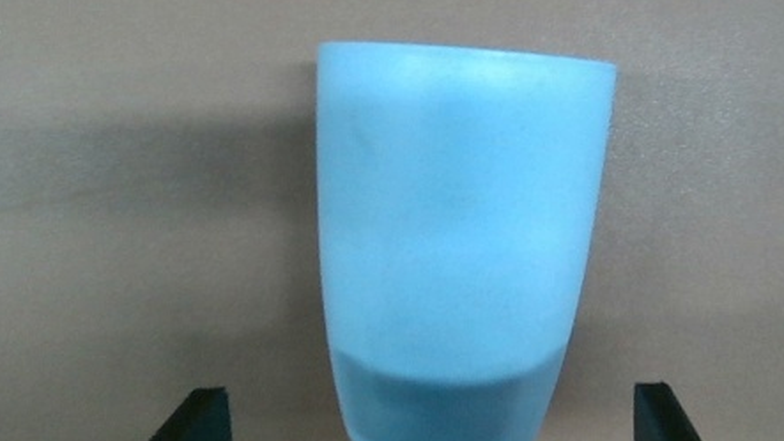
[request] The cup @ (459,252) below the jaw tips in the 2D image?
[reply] No.
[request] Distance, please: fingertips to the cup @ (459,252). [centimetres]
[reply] ~4.0 centimetres.
